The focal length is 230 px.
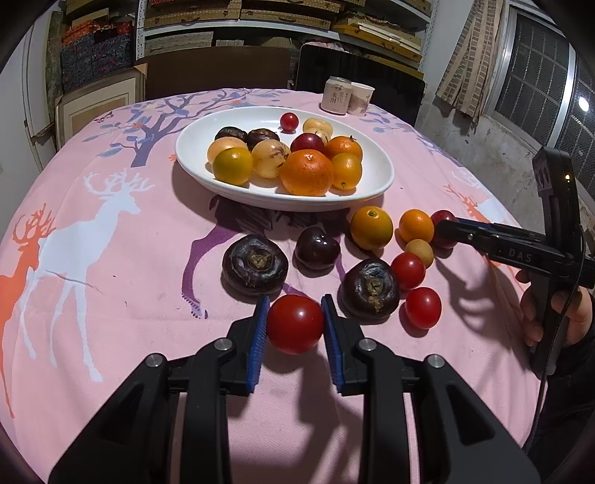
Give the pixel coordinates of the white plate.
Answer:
(375, 187)

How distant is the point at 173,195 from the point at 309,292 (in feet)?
0.54

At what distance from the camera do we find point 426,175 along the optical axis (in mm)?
324

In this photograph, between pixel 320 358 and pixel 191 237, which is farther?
pixel 191 237

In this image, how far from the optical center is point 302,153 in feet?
0.62

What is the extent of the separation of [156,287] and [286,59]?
140.9 centimetres

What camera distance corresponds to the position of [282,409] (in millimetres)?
102

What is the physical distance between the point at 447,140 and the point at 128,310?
1885mm

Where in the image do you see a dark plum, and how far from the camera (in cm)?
(317, 248), 16.0 cm

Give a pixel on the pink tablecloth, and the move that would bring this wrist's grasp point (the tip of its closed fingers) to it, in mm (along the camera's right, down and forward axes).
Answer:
(112, 261), offset (-144, -22, 8)

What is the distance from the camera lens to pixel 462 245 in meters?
0.22

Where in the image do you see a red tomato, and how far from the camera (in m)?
(295, 323), 0.100 m

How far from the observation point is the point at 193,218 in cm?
18.6

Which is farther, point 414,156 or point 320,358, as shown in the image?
point 414,156

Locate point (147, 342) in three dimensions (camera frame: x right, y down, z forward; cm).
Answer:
(-9.1, 6.0, 11.1)

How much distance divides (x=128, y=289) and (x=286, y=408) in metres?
0.13

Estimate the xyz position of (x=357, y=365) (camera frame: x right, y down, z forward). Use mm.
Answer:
(22, 42, 70)

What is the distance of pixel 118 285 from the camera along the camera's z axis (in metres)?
0.13

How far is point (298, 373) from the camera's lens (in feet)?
0.39

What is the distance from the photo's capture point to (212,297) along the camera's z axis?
0.467 ft

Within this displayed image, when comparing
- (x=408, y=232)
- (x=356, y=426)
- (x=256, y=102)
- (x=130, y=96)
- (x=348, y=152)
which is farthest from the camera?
(x=130, y=96)
